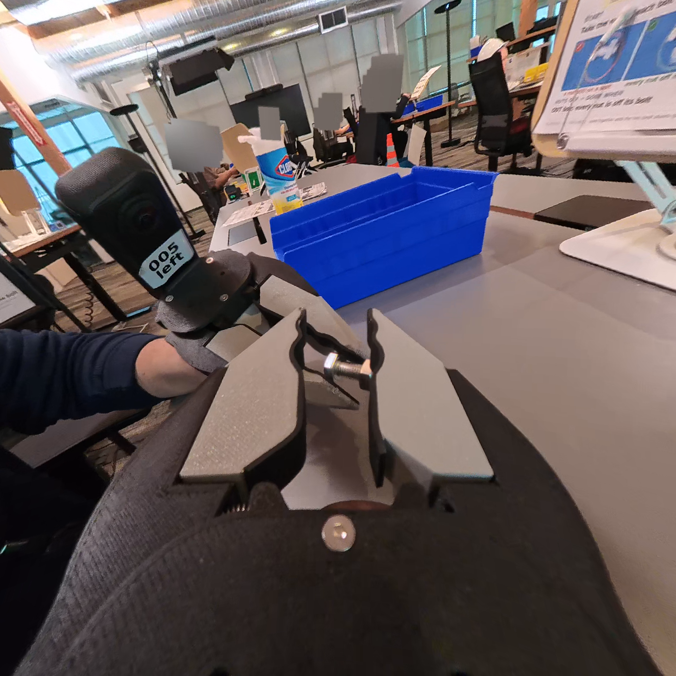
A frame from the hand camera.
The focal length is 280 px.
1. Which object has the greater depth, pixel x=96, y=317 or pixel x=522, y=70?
The farther one is pixel x=96, y=317.
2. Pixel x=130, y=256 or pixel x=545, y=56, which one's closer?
Pixel x=130, y=256, by the look of it.
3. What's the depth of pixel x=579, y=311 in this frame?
Depth: 27.6 centimeters.
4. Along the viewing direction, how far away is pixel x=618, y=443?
It's 17.9 centimeters away.
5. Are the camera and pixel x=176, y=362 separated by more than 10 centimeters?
yep
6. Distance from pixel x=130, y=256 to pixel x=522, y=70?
The distance is about 367.7 centimeters.
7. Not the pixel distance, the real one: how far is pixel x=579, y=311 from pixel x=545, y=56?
roughly 355.3 centimeters
